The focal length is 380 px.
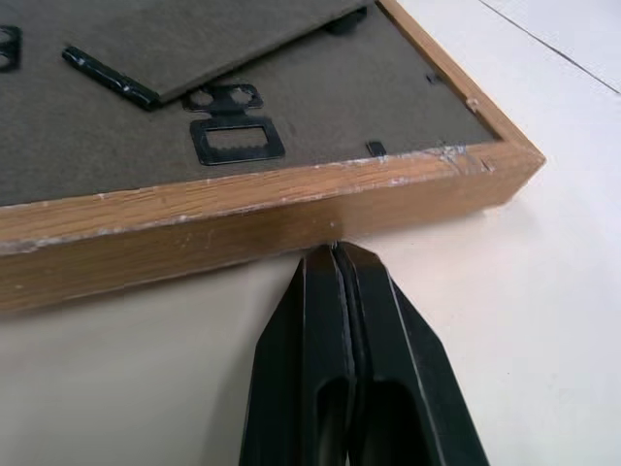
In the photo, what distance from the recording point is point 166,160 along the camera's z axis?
92 millimetres

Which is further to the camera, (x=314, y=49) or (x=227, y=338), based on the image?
(x=314, y=49)

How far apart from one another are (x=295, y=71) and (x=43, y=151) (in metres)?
0.076

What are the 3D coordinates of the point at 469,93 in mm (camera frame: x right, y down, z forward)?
(56, -48, 130)

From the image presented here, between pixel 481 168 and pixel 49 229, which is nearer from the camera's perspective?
pixel 49 229

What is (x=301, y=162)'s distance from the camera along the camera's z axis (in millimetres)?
101

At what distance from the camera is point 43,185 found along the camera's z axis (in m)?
0.081

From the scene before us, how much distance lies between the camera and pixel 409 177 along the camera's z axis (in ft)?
0.310

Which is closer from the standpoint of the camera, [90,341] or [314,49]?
[90,341]

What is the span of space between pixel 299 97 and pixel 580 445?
11.6 cm

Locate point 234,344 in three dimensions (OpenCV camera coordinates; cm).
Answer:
(-1.7, 2.6, 9.0)

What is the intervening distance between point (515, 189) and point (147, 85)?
11.1 centimetres

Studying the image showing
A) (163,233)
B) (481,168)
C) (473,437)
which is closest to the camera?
(473,437)

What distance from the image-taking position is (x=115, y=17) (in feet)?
0.401

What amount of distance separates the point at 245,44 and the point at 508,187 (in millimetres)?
93

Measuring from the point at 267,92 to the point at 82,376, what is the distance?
3.48 inches

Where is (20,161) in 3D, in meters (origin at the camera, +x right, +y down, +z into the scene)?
(-0.064, -0.016, 0.085)

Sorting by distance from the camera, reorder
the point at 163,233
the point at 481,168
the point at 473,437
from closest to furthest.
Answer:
the point at 473,437
the point at 163,233
the point at 481,168

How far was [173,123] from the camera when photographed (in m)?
0.101

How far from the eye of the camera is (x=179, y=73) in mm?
109

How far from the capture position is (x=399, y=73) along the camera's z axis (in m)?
0.135

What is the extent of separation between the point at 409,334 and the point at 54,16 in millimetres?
141

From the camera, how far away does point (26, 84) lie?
3.95 inches
